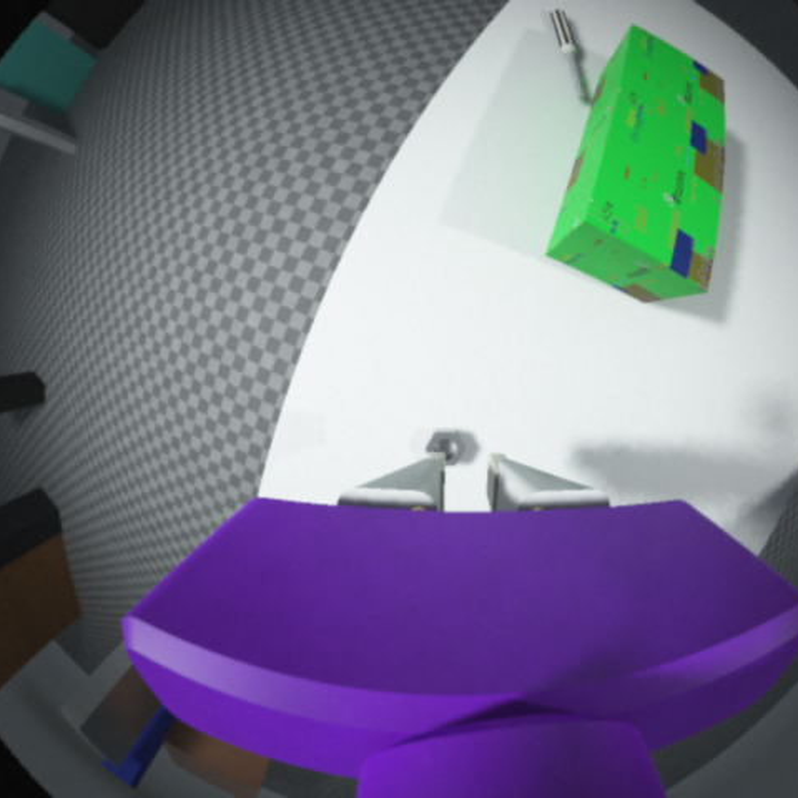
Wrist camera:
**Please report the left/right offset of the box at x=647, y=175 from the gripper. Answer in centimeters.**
right by 11.1 cm

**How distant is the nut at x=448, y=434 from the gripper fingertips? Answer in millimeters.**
88 mm

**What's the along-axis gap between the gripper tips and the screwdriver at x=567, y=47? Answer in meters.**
0.094 m

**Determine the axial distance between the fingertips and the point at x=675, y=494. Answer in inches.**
4.0 in

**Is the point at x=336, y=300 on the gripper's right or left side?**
left

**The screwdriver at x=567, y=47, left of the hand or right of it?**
right

